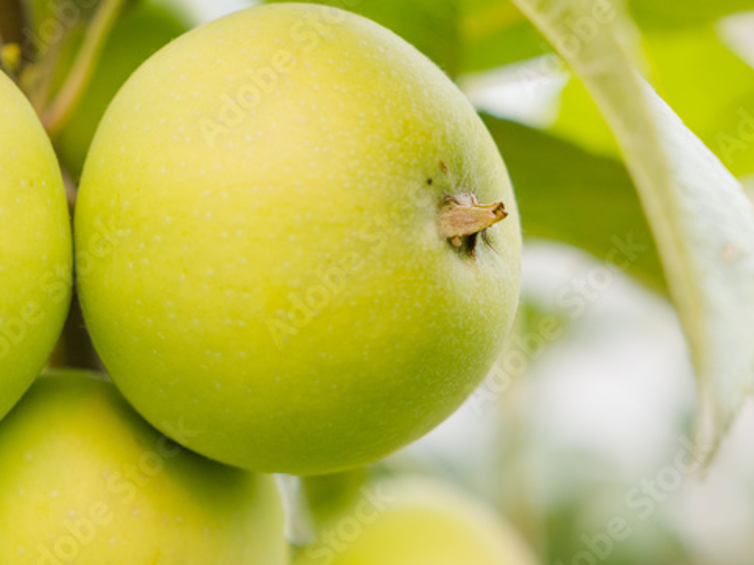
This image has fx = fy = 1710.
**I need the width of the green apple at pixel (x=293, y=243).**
About 0.059 metres

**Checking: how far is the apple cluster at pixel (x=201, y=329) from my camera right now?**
About 0.216 metres

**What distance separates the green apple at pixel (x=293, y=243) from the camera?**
About 0.211 metres

